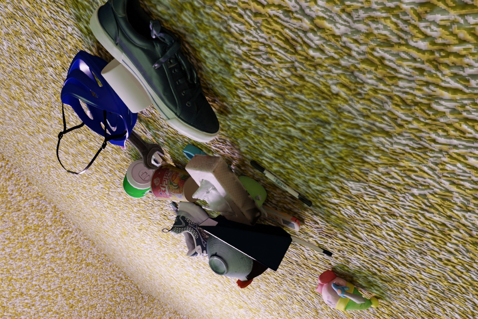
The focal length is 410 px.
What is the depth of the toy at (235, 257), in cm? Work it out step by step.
Opposite edges: (238, 222), (239, 286)
Real size ~ 17.2 cm
Size in pixels = sqrt((239 - 238)**2 + (286 - 222)**2) = 64 px
Depth = focal length * real size / size in pixels = 410 * 17.2 / 64 = 110.2 cm
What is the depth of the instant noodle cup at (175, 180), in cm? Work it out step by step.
Opposite edges: (150, 186), (198, 186)
Real size ~ 12.3 cm
Size in pixels = 198 - 150 = 48 px
Depth = focal length * real size / size in pixels = 410 * 12.3 / 48 = 105.1 cm
